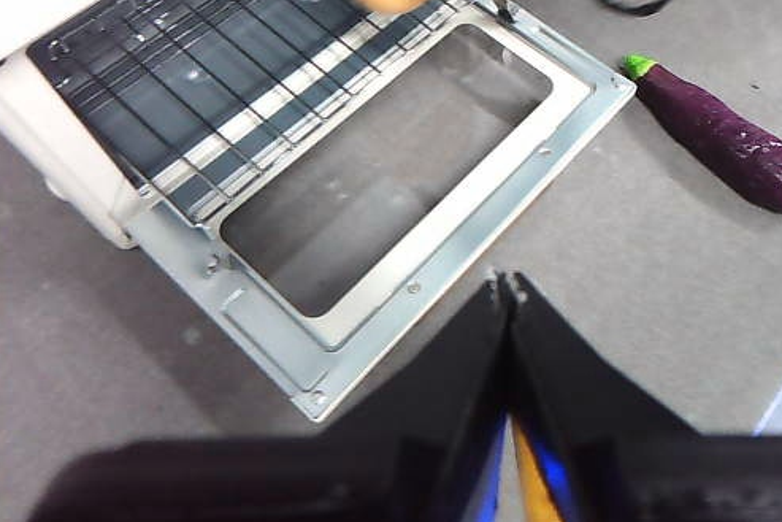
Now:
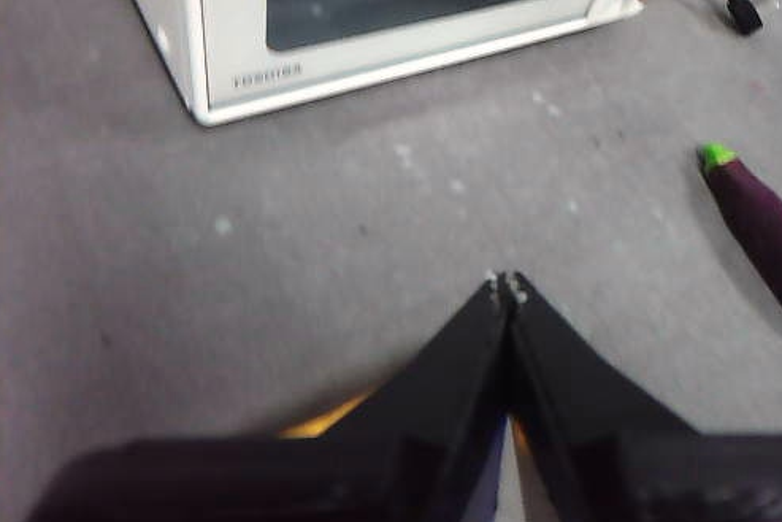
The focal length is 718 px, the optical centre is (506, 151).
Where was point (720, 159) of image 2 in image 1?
[641, 70]
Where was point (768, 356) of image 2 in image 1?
[738, 251]
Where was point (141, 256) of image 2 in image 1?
[125, 395]
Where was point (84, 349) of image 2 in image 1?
hidden
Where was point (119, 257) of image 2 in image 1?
[105, 405]
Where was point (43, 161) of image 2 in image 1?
out of view
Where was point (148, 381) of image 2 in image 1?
hidden
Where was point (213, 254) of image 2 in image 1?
[189, 366]
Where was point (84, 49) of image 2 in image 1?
out of view
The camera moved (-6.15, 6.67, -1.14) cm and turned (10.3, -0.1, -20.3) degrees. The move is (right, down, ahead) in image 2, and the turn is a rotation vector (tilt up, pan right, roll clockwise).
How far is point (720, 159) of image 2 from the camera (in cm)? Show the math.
Match in image 1: (641, 70)
Lens distortion: small
Corrected for the turn = (641, 70) rotated by (-10.3, 0.1, 20.3) degrees = (640, 249)
Shift in y = 249 - 159 = 90 px
Pixels from centre = 249 - 151 = 98 px
Depth = (focal length · move down - pixels from centre · move ahead) / shift = (718 · 6.67 - 98 · (-1.14)) / 90 = (4789.06 - (-111.72)) / 90 = 4900.78 / 90 = 54.5 cm
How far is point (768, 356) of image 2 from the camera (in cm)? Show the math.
Match in image 1: (738, 251)
Lens distortion: small
Corrected for the turn = (738, 251) rotated by (-10.3, 0.1, 20.3) degrees = (676, 465)
Shift in y = 465 - 356 = 109 px
Pixels from centre = 465 - 151 = 314 px
Depth = (focal length · move down - pixels from centre · move ahead) / shift = (718 · 6.67 - 314 · (-1.14)) / 109 = (4789.06 - (-357.96)) / 109 = 5147.02 / 109 = 47.2 cm
